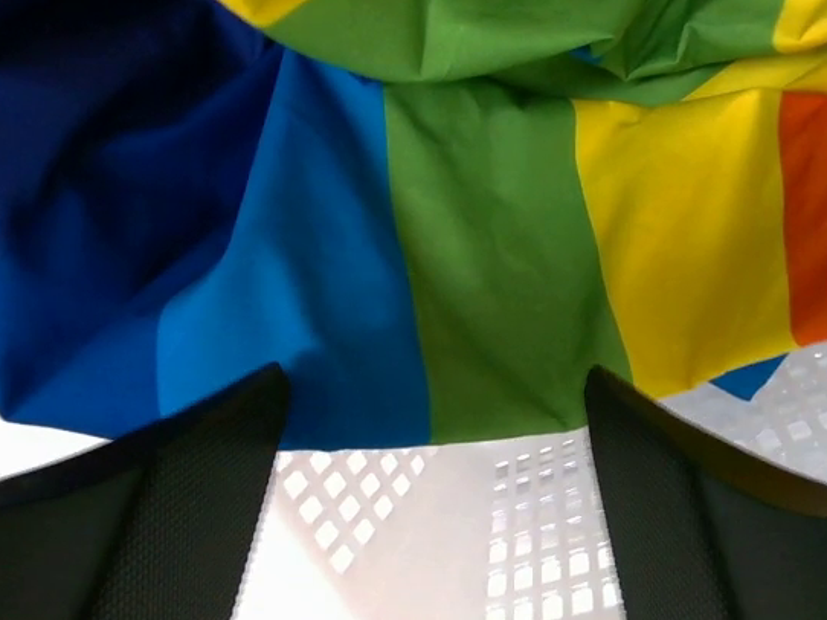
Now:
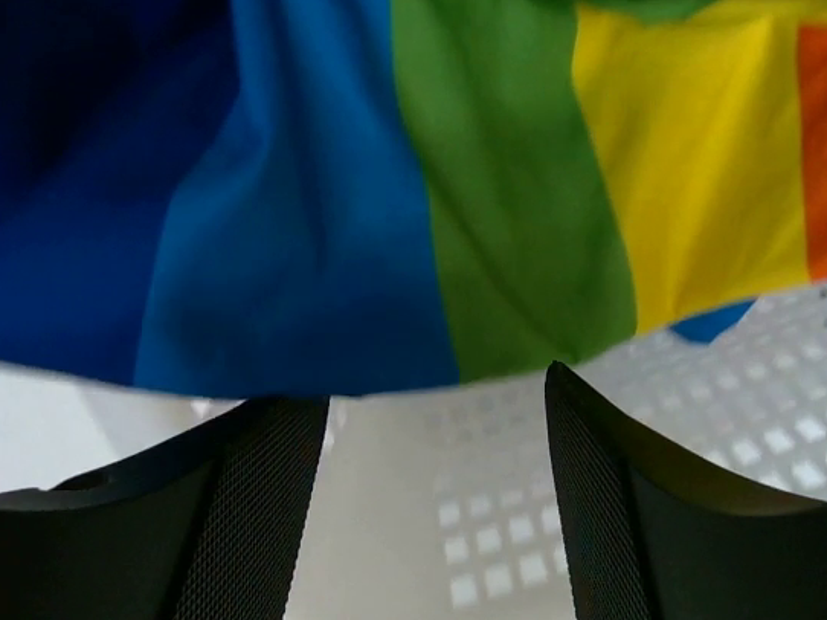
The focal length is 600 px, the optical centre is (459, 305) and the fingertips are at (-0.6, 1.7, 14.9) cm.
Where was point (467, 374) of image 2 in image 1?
[444, 435]
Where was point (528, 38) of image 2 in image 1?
[523, 141]
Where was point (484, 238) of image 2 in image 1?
[468, 319]
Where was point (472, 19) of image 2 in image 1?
[461, 135]
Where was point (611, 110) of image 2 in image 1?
[608, 191]
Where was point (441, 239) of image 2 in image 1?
[425, 322]
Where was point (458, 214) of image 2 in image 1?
[442, 300]
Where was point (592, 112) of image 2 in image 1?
[592, 194]
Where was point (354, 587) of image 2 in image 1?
[409, 609]
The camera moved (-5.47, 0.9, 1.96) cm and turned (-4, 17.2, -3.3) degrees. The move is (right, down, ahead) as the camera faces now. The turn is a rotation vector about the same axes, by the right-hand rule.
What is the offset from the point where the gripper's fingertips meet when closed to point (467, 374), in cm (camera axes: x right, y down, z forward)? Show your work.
Match in image 1: (444, 435)
Lens distortion: small
Without the rotation = (444, 435) rotated by (4, -17.2, 3.3) degrees = (251, 391)
Disparity in x = 251 - 467 = -216 px
Pixels from centre = 251 - 459 = -208 px
Depth = (focal length × move right - pixels from centre × move ahead) / disparity = (600 × (-5.47) - (-208) × 1.96) / (-216) = (-3282 - (-407.68)) / (-216) = -2874.32 / (-216) = 13.3 cm
Right of the camera = (x - centre x) × depth / focal length = (467 - 459) × 13.3 / 600 = 0.2 cm
Down from the camera = (y - centre y) × depth / focal length = (374 - 305) × 13.3 / 600 = 1.5 cm
From the fingertips = (right, down, depth) - fingertips = (0.2, 1.5, 13.3) - (-0.6, 1.7, 14.9) = (0.8, -0.2, -1.6) cm
Is that point where the fingertips would close? maybe
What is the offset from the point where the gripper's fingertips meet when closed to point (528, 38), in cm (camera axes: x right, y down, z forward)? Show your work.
Match in image 1: (523, 141)
Lens distortion: small
Without the rotation = (523, 141) rotated by (4, -17.2, 3.3) degrees = (352, 91)
Disparity in x = 352 - 528 = -176 px
Pixels from centre = 352 - 459 = -107 px
Depth = (focal length × move right - pixels from centre × move ahead) / disparity = (600 × (-5.47) - (-107) × 1.96) / (-176) = (-3282 - (-209.72)) / (-176) = -3072.28 / (-176) = 17.5 cm
Right of the camera = (x - centre x) × depth / focal length = (528 - 459) × 17.5 / 600 = 2.0 cm
Down from the camera = (y - centre y) × depth / focal length = (38 - 305) × 17.5 / 600 = -7.8 cm
From the fingertips = (right, down, depth) - fingertips = (2.0, -7.8, 17.5) - (-0.6, 1.7, 14.9) = (2.6, -9.5, 2.6) cm
Is that point where the fingertips would close? no
